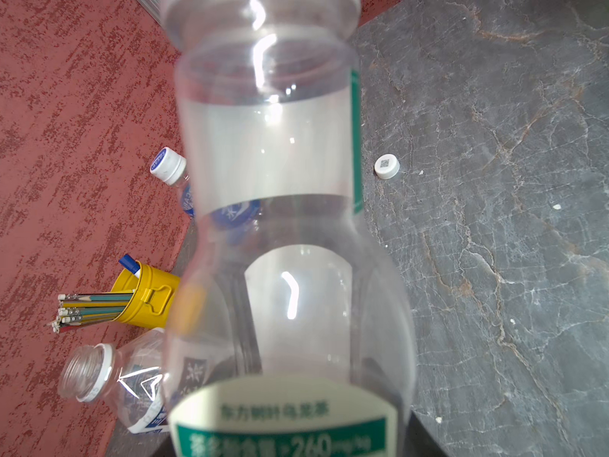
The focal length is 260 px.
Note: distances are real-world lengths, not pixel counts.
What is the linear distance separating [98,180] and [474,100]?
65.2cm

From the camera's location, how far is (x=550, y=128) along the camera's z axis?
0.257m

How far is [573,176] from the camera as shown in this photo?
0.756ft

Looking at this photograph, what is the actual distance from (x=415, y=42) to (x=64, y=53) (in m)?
0.649

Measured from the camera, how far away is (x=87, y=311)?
1.101ft

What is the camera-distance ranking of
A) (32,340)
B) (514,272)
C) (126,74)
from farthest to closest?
1. (126,74)
2. (32,340)
3. (514,272)

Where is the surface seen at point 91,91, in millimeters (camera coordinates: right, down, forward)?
(-434, -262, 510)

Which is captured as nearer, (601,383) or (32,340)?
(601,383)

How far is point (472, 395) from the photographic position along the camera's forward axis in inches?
8.22

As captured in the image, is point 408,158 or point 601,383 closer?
point 601,383

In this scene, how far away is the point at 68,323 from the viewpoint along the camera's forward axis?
0.319 m

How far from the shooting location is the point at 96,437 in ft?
1.523

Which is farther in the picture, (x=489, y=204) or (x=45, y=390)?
(x=45, y=390)

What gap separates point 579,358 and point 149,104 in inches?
31.27

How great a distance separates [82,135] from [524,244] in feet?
2.311

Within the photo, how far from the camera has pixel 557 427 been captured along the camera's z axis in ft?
0.587

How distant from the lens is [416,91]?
1.236 ft

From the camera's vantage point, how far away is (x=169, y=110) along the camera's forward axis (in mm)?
646

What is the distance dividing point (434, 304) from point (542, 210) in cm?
12.2

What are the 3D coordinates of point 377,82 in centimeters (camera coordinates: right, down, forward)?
(12.3, -23.0, 43.4)

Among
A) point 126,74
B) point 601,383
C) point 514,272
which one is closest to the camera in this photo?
point 601,383

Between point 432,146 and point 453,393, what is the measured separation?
0.823 ft

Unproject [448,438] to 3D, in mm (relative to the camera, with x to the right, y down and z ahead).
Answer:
(114, 155, 206)
